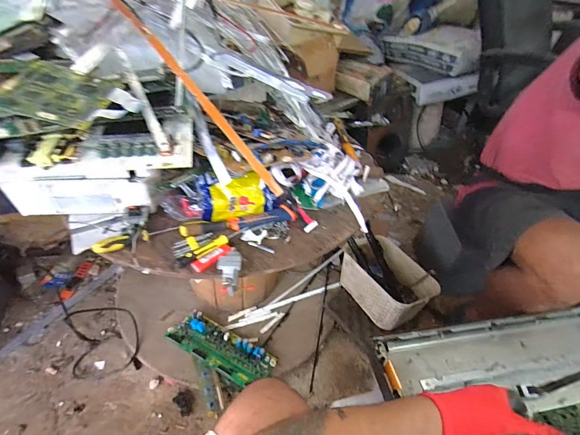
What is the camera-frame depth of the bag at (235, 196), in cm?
60.0
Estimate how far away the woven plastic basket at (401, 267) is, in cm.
103.6
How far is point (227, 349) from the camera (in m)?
0.857
